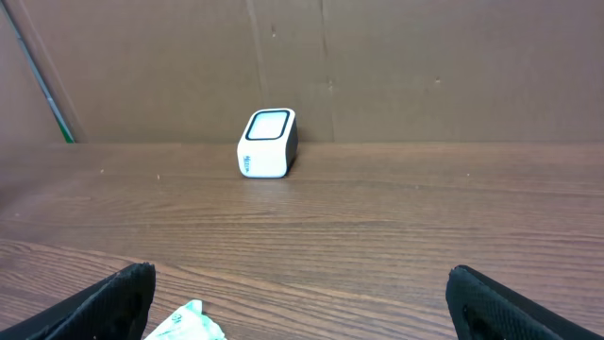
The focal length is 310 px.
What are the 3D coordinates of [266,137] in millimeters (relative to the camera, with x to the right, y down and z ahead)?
(-57, -54, 535)

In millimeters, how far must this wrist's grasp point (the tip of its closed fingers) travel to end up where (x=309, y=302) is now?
226

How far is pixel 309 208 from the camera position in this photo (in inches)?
17.44

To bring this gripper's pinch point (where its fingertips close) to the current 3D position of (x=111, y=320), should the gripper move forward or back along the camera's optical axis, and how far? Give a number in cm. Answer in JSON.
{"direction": "back", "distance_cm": 1.9}

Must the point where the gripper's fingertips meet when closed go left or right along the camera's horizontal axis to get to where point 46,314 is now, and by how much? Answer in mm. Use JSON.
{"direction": "left", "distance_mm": 52}

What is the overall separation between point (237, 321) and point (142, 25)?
2.207 feet

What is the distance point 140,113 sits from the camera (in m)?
0.81

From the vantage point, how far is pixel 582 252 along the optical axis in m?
0.31

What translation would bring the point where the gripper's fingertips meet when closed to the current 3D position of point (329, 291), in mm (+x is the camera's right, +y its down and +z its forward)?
(31, 88, 212)

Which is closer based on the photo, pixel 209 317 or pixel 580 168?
pixel 209 317

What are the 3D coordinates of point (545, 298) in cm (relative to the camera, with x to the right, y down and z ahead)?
(21.8, 11.5, 26.8)

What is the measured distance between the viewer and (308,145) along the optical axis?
2.135 ft

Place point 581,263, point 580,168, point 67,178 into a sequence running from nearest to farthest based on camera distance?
1. point 581,263
2. point 580,168
3. point 67,178

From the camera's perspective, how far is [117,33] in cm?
71.1

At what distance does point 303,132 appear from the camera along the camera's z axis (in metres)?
0.67

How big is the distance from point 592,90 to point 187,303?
2.130ft

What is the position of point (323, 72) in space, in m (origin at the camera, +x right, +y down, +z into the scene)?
(0.046, -0.187, 0.594)

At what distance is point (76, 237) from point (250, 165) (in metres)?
0.28

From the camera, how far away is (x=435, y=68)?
0.53 m

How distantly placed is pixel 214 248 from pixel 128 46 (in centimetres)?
58.8

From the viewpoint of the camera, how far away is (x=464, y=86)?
0.53 metres

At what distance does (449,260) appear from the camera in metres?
0.32

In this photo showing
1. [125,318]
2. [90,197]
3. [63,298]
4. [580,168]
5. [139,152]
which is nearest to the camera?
[125,318]

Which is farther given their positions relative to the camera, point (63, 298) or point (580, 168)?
point (580, 168)

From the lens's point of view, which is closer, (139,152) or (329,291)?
(329,291)

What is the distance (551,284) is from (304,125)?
485 millimetres

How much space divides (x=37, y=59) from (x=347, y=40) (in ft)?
2.84
